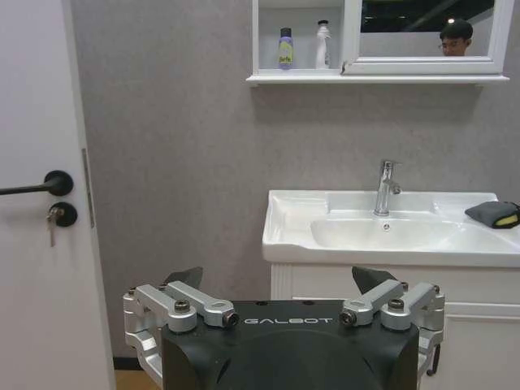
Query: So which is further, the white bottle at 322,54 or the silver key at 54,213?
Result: the white bottle
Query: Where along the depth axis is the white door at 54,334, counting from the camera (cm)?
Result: 70.4 cm
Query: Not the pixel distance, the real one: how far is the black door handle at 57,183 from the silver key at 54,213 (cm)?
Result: 6.2 cm
